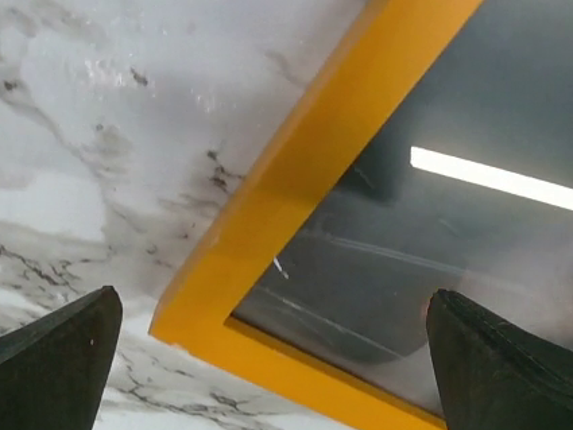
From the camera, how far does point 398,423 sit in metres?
0.23

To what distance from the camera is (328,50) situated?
6.39 inches

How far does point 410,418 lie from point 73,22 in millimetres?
197

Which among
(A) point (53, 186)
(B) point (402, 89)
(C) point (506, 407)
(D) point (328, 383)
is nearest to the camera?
(C) point (506, 407)

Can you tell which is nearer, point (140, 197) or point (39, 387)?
point (39, 387)

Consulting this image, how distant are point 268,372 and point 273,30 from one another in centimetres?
12.8

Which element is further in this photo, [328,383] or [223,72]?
[328,383]

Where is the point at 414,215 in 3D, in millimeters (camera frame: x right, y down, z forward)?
(45, 0, 186)

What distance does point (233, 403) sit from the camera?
0.24 meters

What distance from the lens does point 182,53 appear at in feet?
0.54

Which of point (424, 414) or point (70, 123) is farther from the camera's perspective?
point (424, 414)

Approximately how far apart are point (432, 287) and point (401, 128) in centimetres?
6.6

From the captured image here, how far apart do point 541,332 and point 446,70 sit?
0.12 meters

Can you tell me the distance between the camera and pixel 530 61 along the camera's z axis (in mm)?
162

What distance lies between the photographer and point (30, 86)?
0.553 ft

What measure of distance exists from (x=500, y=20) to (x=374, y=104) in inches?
1.76

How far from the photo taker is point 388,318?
0.21m

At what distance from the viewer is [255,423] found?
250 mm

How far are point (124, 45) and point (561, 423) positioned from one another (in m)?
0.15

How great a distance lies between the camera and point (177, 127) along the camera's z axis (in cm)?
17.5

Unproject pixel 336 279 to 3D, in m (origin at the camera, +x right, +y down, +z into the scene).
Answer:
(0.019, 0.024, 0.198)

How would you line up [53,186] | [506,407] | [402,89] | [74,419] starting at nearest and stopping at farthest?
[506,407], [74,419], [402,89], [53,186]

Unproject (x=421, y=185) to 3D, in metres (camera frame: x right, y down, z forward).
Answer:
(0.046, -0.010, 0.181)
